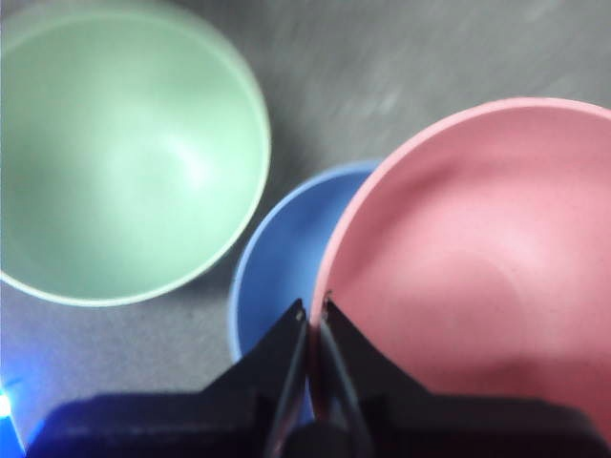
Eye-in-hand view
Prompt: What distance is the spot at (490, 303) from the camera at? Roughly is fine.
Response: approximately 18 centimetres

Prompt: is the camera less than 40 centimetres away from the red bowl seen at (476, 259)
Response: yes

Prompt: How far is the red bowl seen at (476, 259) from the spot at (442, 233)? Roughly is fine.
Response: approximately 2 centimetres

Prompt: I want to know how far the spot at (226, 23) is from the camera. Roughly is fine.
Response: approximately 30 centimetres

Prompt: please estimate depth for the spot at (445, 238)
Roughly is fine.
Response: approximately 18 centimetres

